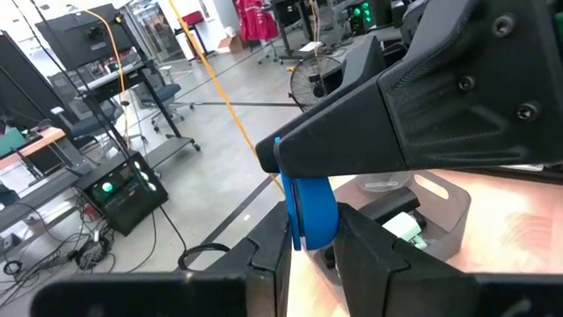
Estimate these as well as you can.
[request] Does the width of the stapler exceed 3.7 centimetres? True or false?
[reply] False.
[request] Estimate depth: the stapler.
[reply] 9 centimetres.
